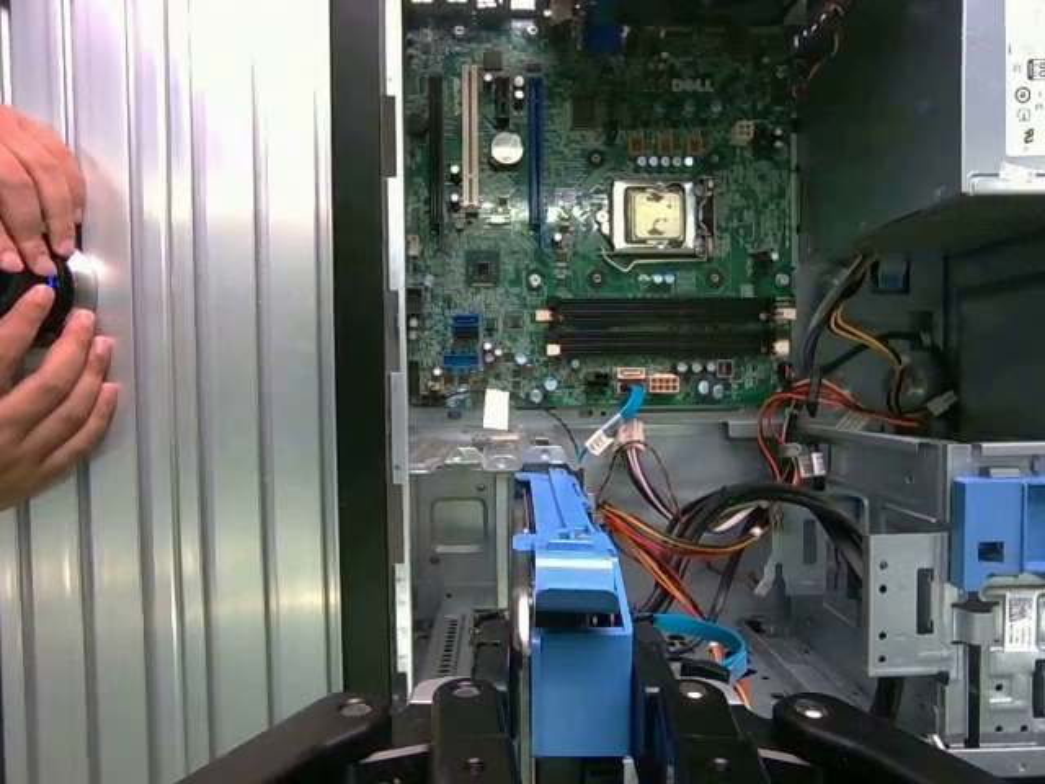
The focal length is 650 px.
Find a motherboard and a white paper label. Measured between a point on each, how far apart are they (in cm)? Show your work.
Motherboard: pixel (600, 172), depth ~ 39.9 cm
White paper label: pixel (1021, 624), depth ~ 26.9 cm
Difference across the image ~ 28.6 cm
Depth difference = 39.9 - 26.9 = 13.0 cm
Total distance = sqrt(difference across the image**2 + depth difference**2) = sqrt(28.6**2 + 13.0**2) = 31.4 cm
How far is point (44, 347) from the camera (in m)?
0.386
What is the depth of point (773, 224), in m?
0.404
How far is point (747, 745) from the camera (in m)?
0.089
